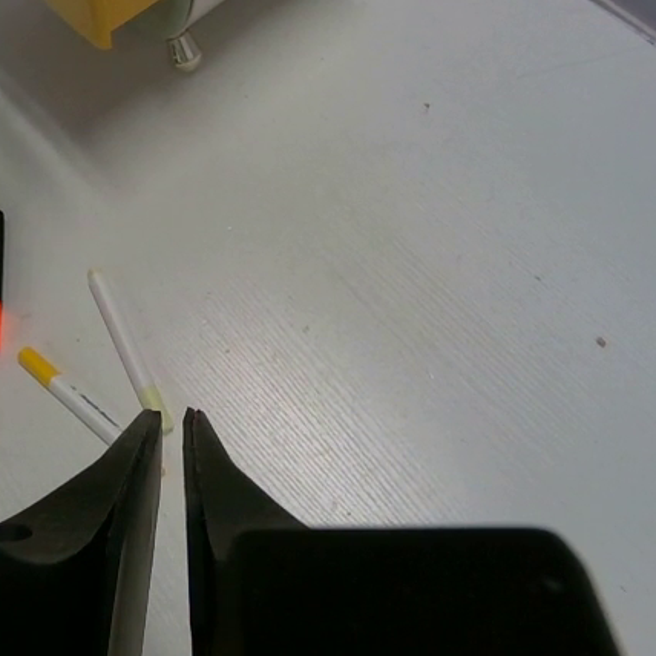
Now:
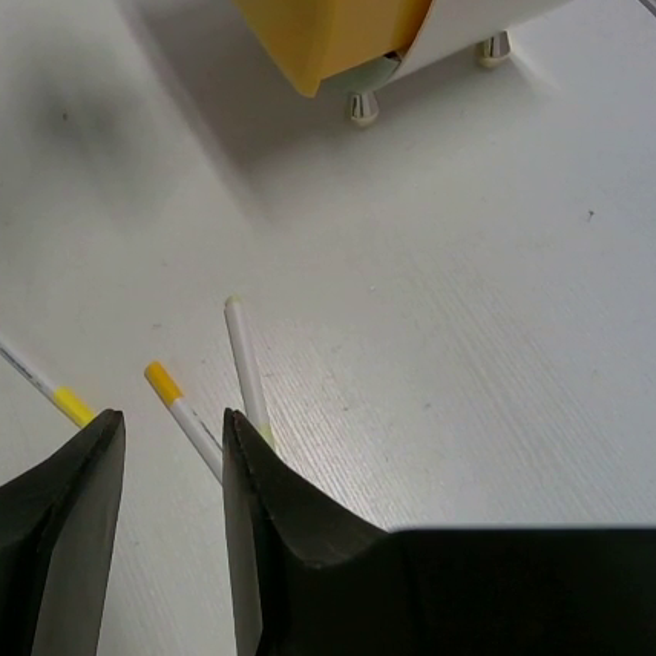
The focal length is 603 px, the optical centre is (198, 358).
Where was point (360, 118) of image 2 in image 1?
[185, 63]
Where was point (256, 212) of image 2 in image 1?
[102, 179]
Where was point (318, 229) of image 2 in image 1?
[166, 181]
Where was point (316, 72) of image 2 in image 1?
[104, 21]
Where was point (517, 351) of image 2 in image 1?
[382, 255]
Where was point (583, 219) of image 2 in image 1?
[420, 113]
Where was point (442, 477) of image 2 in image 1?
[333, 394]
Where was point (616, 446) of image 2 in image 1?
[493, 323]
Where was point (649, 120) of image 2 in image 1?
[463, 5]
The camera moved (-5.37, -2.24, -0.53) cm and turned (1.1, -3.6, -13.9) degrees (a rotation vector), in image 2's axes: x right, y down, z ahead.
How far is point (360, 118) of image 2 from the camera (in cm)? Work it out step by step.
Same point in image 1: (185, 63)
Lens distortion: small
Corrected for the turn = (185, 63) rotated by (-1.1, 3.6, 13.9) degrees = (292, 86)
Disparity in x = 292 - 360 = -68 px
Pixels from centre = 292 - 198 = 94 px
Depth = (focal length * move right - pixels from centre * move ahead) / disparity = (603 * (-5.37) - 94 * (-0.53)) / (-68) = (-3238.11 - (-49.82)) / (-68) = -3188.29 / (-68) = 46.9 cm
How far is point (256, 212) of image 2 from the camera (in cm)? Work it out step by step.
Same point in image 1: (102, 179)
Lens distortion: small
Corrected for the turn = (102, 179) rotated by (-1.1, 3.6, 13.9) degrees = (184, 179)
Disparity in x = 184 - 256 = -72 px
Pixels from centre = 184 - 198 = -14 px
Depth = (focal length * move right - pixels from centre * move ahead) / disparity = (603 * (-5.37) - (-14) * (-0.53)) / (-72) = (-3238.11 - 7.42) / (-72) = -3245.53 / (-72) = 45.1 cm
